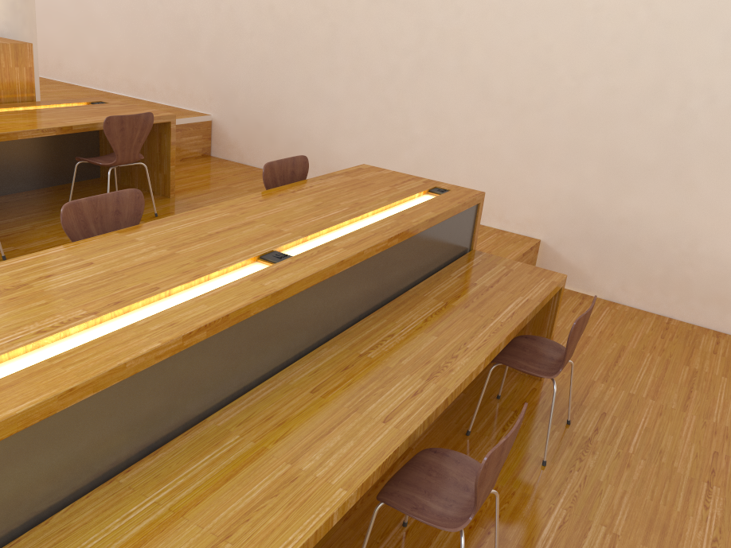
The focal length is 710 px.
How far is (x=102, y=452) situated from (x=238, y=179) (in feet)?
14.0

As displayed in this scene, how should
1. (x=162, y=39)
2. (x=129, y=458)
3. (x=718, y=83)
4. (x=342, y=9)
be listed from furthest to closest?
(x=162, y=39) → (x=342, y=9) → (x=718, y=83) → (x=129, y=458)

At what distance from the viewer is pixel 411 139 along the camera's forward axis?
17.9 ft

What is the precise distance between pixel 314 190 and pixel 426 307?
846mm

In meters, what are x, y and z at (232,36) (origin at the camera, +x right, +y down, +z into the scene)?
(-1.14, -2.04, 6.05)

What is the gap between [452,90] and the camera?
5.19 meters

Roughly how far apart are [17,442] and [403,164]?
433cm

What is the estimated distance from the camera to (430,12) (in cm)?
511

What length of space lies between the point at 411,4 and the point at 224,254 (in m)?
3.39

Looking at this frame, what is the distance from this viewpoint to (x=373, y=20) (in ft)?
17.6

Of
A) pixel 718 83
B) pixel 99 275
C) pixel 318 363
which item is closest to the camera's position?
pixel 99 275

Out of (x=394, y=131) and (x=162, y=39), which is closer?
(x=394, y=131)

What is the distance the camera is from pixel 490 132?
5.13 m

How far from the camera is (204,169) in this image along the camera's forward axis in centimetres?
603

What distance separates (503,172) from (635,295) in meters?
1.27

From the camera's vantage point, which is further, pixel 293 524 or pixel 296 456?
pixel 296 456

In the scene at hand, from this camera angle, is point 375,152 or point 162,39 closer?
point 375,152

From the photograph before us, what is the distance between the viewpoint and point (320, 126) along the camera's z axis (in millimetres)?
5842

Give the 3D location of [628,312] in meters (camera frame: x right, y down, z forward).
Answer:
(1.81, 0.27, 4.84)

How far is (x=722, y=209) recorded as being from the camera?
4495 mm

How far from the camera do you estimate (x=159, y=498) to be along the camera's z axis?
1.75 m

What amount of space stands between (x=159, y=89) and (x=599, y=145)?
4068 millimetres

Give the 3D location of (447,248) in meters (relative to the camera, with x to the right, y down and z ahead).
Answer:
(0.41, -0.13, 3.52)
